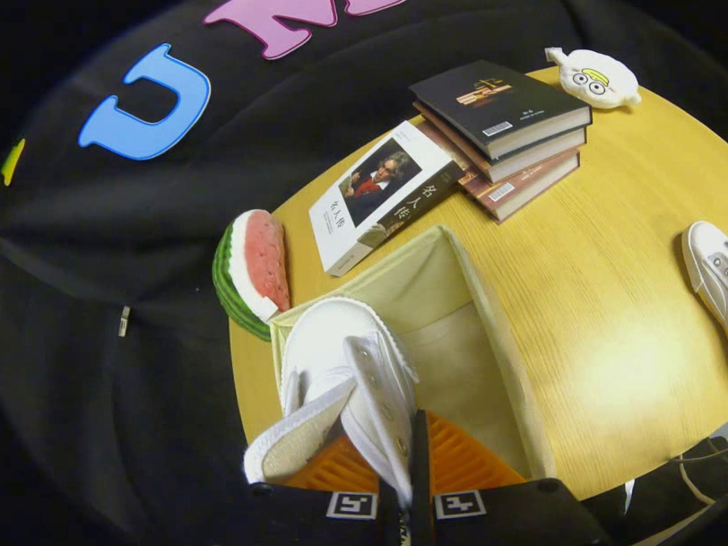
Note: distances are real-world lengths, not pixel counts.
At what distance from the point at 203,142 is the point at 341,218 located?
44.8 cm

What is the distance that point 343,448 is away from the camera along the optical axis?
0.303 feet

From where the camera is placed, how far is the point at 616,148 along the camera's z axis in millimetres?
283

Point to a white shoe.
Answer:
(350, 369)

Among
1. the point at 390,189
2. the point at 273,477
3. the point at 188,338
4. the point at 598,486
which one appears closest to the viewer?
the point at 273,477

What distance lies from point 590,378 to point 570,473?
0.445 ft

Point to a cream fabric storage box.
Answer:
[492,324]

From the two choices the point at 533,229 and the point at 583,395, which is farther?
the point at 533,229

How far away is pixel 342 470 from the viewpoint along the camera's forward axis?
7.8 centimetres

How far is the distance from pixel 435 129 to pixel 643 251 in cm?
36.9

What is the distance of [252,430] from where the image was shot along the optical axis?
0.504 meters

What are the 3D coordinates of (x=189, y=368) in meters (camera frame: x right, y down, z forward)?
(-0.652, 0.372, 0.884)

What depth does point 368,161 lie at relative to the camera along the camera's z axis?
46.5 centimetres

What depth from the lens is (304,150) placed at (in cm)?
67.4

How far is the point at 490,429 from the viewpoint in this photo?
0.258 m

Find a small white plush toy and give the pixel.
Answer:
(595, 77)

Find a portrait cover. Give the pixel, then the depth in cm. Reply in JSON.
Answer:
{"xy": [384, 195], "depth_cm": 41.0}

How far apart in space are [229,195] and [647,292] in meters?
0.883

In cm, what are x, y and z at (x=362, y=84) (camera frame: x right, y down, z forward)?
(-2.4, -50.4, 55.0)

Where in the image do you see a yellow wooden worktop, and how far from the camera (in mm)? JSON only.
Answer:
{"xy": [613, 324], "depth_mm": 227}

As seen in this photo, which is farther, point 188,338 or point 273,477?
point 188,338

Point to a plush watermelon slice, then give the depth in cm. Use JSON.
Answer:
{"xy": [253, 270], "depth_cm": 51.1}

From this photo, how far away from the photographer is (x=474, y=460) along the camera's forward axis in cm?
7.8
